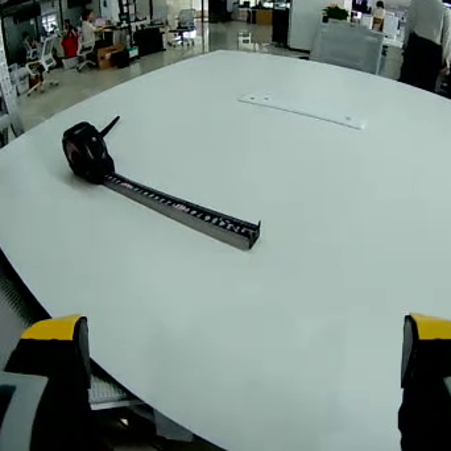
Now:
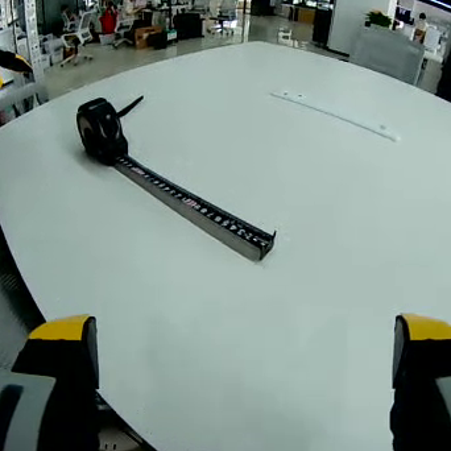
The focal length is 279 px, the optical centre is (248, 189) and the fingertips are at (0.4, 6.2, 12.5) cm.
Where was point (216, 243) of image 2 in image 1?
[207, 239]
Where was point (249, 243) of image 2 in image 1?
[238, 234]
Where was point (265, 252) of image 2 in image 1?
[253, 240]
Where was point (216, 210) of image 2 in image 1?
[204, 210]
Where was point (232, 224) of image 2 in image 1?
[221, 221]
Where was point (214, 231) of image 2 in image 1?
[204, 229]
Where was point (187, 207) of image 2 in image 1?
[178, 211]
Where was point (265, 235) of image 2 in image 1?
[251, 226]
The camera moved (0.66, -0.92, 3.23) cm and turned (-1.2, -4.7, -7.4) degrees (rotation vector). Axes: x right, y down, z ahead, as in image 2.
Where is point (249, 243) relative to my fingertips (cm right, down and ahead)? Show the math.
In image 1: (238, 234)
Lens distortion: small
With the camera's turn undone = (238, 234) rotated by (1.2, 4.7, 7.4) degrees = (256, 228)
Shift in y = 228 - 243 = -15 px
Pixels from centre = 228 - 189 = 39 px
Depth = (focal length × move down - pixels from centre × move ahead) / shift = (279 × (-0.92) - 39 × 3.23) / (-15) = (-256.68 - 125.97) / (-15) = -382.65 / (-15) = 25.5 cm
Right of the camera = (x - centre x) × depth / focal length = (249 - 248) × 25.5 / 279 = 0.1 cm
Down from the camera = (y - centre y) × depth / focal length = (243 - 189) × 25.5 / 279 = 4.9 cm
From the fingertips = (right, down, depth) - fingertips = (0.1, 4.9, 25.5) - (0.4, 6.2, 12.5) = (-0.3, -1.3, 13.0) cm
Between the fingers? no
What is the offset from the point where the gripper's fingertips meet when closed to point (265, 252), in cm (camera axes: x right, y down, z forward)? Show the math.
In image 1: (253, 240)
Lens distortion: small
With the camera's turn undone = (253, 240) rotated by (1.2, 4.7, 7.4) degrees = (270, 236)
Shift in y = 236 - 252 = -16 px
Pixels from centre = 236 - 189 = 47 px
Depth = (focal length × move down - pixels from centre × move ahead) / shift = (279 × (-0.92) - 47 × 3.23) / (-16) = (-256.68 - 151.81) / (-16) = -408.49 / (-16) = 25.5 cm
Right of the camera = (x - centre x) × depth / focal length = (265 - 248) × 25.5 / 279 = 1.6 cm
Down from the camera = (y - centre y) × depth / focal length = (252 - 189) × 25.5 / 279 = 5.8 cm
From the fingertips = (right, down, depth) - fingertips = (1.6, 5.8, 25.5) - (0.4, 6.2, 12.5) = (1.2, -0.4, 13.0) cm
Between the fingers? no
